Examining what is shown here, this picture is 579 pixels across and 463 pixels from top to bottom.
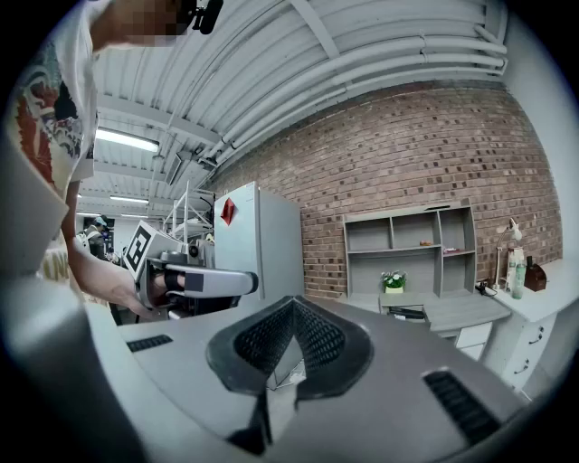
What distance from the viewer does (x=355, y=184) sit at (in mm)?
1022

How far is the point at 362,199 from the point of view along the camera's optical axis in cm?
99.0

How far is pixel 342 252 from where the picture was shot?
3.504 ft

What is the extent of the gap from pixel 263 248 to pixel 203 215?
4.922 feet

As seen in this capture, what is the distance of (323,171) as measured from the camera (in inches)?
46.45

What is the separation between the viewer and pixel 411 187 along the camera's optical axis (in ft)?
2.570

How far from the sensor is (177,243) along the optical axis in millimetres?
169

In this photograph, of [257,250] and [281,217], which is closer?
[257,250]

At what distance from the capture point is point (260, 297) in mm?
732

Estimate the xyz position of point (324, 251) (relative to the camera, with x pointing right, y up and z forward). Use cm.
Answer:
(27.2, -18.4, 115.5)

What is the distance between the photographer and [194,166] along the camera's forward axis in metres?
2.033

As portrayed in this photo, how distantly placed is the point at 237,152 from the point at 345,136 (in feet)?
5.688

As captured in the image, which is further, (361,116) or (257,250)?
(361,116)

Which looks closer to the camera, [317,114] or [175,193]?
[317,114]

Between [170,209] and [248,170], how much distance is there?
121.84 inches

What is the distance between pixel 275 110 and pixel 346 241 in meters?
1.478

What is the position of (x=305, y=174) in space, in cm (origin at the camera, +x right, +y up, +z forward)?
(12.4, 54.4, 128.5)

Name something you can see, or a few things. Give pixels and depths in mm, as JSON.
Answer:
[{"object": "tray", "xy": [409, 315], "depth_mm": 483}]
